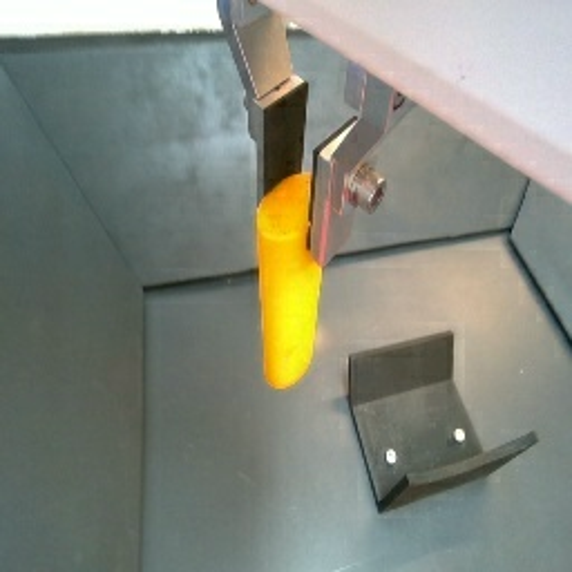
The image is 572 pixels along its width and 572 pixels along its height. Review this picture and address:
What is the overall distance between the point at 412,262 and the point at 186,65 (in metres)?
0.329

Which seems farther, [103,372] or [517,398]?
[517,398]

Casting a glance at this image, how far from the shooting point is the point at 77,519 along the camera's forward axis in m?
0.253

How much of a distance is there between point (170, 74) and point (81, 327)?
221mm

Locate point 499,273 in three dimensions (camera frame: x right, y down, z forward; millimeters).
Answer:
(295, -15, 465)

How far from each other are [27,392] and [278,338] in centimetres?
20.5

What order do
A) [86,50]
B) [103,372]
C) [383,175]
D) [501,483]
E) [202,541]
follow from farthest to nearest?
1. [383,175]
2. [86,50]
3. [501,483]
4. [103,372]
5. [202,541]

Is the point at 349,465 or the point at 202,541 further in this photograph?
the point at 349,465

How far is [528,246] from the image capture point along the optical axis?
1.553 feet

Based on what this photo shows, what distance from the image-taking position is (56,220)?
0.332 metres

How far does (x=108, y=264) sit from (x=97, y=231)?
0.100ft

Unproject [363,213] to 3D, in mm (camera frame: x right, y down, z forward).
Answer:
(107, -72, 446)

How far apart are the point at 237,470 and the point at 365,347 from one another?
17.2 centimetres

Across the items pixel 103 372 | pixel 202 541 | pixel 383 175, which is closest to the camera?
pixel 202 541

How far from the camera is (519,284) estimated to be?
0.459 m

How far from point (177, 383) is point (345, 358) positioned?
0.593 feet

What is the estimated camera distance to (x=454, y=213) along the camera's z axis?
476mm

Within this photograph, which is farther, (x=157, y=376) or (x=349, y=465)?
(x=157, y=376)

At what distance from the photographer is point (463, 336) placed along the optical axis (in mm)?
414

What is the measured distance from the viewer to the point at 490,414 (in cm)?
37.1

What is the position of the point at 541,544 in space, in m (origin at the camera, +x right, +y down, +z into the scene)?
(0.240, 0.175, 0.317)

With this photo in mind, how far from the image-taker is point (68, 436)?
10.61 inches

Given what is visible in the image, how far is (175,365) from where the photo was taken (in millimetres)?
369
